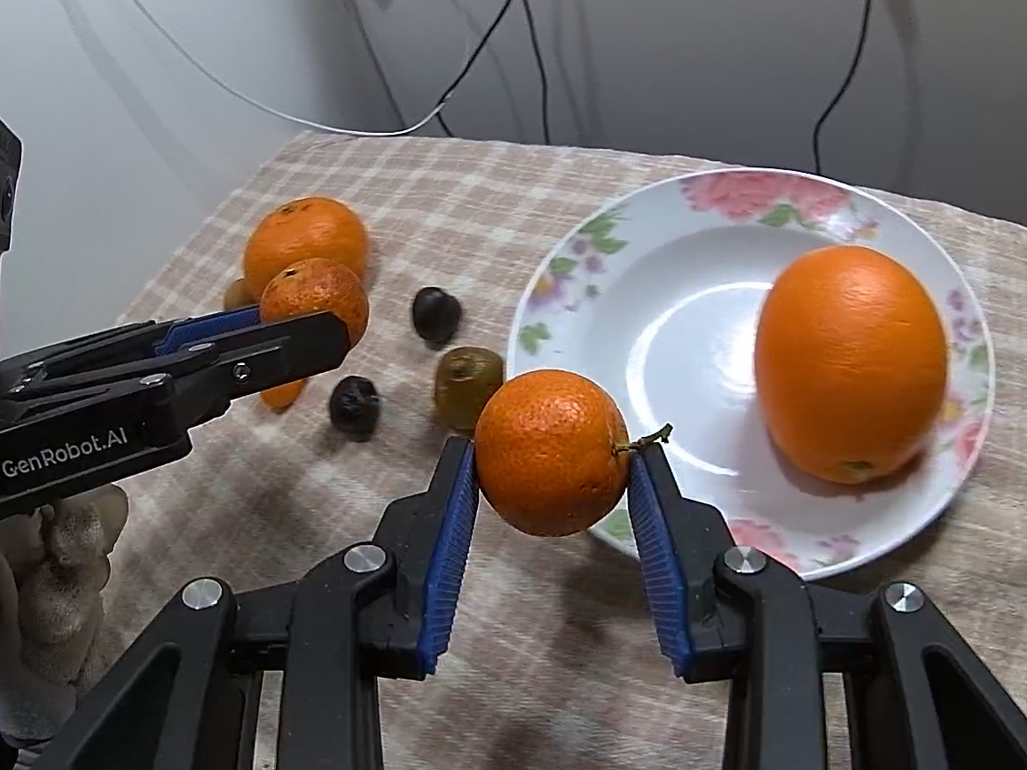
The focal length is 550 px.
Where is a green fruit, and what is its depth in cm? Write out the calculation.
Pixel: (466, 371)
Edges: (441, 418), (485, 349)
Span in pixels = √((485 − 441)² + (418 − 349)²) = 82 px
Actual span ≈ 3.3 cm
Distance = focal length × actual span / span in pixels = 550 × 3.3 / 82 = 22.1 cm
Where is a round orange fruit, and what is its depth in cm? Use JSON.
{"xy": [551, 436], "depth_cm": 11.0}
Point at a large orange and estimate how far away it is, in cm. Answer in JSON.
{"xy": [851, 347], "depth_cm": 13.0}
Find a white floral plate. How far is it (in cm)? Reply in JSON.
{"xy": [644, 304], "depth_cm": 22.6}
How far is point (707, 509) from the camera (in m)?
0.091
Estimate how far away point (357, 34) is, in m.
0.523
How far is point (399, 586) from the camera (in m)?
0.073
